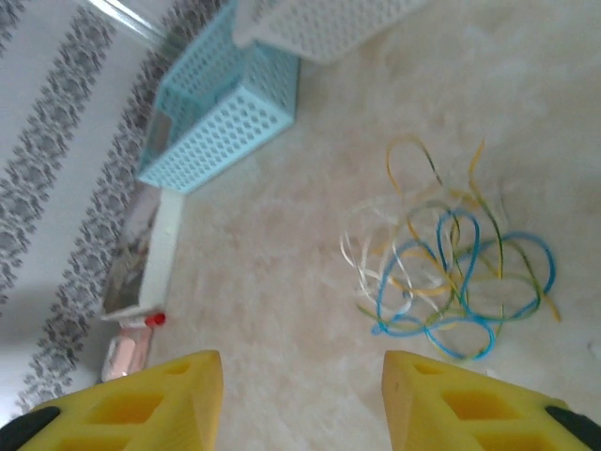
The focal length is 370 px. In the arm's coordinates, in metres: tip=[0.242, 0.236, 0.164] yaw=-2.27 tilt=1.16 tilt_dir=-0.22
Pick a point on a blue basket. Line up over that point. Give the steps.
Blue basket: at (226, 99)
Spot straight below the gripper: (526, 396)
Error right in the picture ≈ -0.188 m
Error up in the picture ≈ 0.302 m
Picture right, in the arm's axes = (cos(yaw), sin(yaw)) = (cos(-2.27), sin(-2.27)) = (-0.644, -0.765)
Picture up, in the arm's axes = (-sin(yaw), cos(yaw)) = (0.765, -0.644)
Move = error right × picture right + error up × picture up = -0.188 × (-0.644, -0.765) + 0.302 × (0.765, -0.644) = (0.352, -0.051) m
Target = tip + move = (0.242, 0.236) + (0.352, -0.051) = (0.594, 0.185) m
Distance to move = √(0.352² + (-0.051)²) = 0.356 m
Lined up before moving (within 0.02 m)? 0.356 ≥ 0.02, so no
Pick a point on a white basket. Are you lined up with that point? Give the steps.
White basket: at (317, 30)
Spot straight below the gripper: (526, 396)
Error right in the picture ≈ -0.080 m
Error up in the picture ≈ 0.333 m
Picture right, in the arm's axes = (cos(yaw), sin(yaw)) = (cos(-2.27), sin(-2.27)) = (-0.644, -0.765)
Picture up, in the arm's axes = (-sin(yaw), cos(yaw)) = (0.765, -0.644)
Move = error right × picture right + error up × picture up = -0.080 × (-0.644, -0.765) + 0.333 × (0.765, -0.644) = (0.306, -0.153) m
Target = tip + move = (0.242, 0.236) + (0.306, -0.153) = (0.548, 0.083) m
Distance to move = √(0.306² + (-0.153)²) = 0.342 m
Lined up (within 0.02 m)? 0.342 ≥ 0.02, so no
